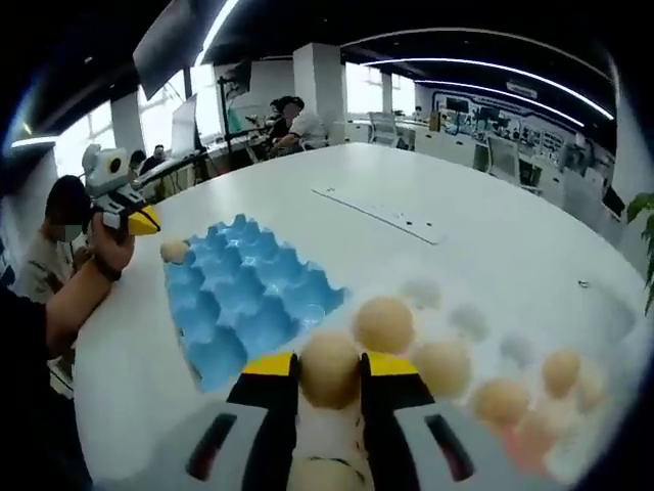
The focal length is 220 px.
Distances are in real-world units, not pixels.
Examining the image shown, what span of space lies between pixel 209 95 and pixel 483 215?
4.768 metres

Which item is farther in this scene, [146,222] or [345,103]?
[345,103]

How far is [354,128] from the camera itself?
2901 mm

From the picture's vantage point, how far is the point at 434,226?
311 mm

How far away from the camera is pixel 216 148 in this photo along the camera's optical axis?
171.9 centimetres

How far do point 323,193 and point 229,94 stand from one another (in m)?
1.904

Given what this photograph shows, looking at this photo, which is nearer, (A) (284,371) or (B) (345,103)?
(A) (284,371)

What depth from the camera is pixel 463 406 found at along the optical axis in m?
0.087

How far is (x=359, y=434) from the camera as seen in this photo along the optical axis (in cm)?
8.7

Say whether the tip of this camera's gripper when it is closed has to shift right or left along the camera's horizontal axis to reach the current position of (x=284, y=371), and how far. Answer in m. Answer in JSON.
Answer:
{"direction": "left", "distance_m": 0.032}

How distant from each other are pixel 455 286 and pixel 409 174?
45.6cm

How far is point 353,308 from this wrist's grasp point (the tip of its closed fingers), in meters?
0.035

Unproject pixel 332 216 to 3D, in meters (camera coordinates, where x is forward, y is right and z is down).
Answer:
(0.353, 0.004, -0.062)

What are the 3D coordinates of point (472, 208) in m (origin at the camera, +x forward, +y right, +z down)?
(0.367, 0.293, -0.094)

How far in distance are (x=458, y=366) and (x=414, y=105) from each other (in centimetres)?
739.8

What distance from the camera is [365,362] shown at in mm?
103

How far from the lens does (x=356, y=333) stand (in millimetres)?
140

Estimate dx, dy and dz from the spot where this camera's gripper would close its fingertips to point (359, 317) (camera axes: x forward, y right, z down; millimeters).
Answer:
(22, 10, -9)

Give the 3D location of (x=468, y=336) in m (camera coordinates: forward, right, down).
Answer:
(0.129, 0.103, 0.062)

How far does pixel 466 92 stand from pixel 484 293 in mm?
6754

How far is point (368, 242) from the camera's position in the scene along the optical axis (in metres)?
0.284

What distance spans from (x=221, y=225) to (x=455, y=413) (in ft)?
1.104

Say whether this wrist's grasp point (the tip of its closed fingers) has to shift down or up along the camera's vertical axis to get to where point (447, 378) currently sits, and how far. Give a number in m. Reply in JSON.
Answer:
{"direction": "down", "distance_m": 0.020}

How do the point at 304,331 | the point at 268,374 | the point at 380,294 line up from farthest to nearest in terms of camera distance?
the point at 380,294
the point at 304,331
the point at 268,374

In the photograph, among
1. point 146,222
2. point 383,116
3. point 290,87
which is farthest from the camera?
point 290,87

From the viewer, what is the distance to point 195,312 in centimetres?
17.0

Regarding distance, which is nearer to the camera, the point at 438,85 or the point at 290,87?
the point at 290,87
